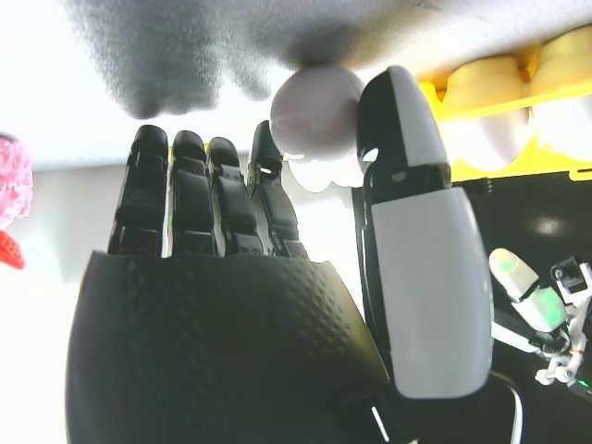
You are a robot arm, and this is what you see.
Could you check which is nearer to the camera, point (60,333) or point (431,34)?
Answer: Point (431,34)
Which sits closer to the camera, point (340,27) or point (77,177), in this frame?
Answer: Point (340,27)
whats closer to the camera point (477,112) or point (100,215)
Answer: Point (477,112)
How far is point (490,118) from me, looking through this camera?
Answer: ~0.141 m
How distant is point (100,215) from point (477,112)?
Answer: ~0.360 m
How far is point (60,333) to point (77,177)?
Answer: ~0.169 m
Judging from the image, how far is point (340,27) from point (431,34)?
Answer: ~0.041 m
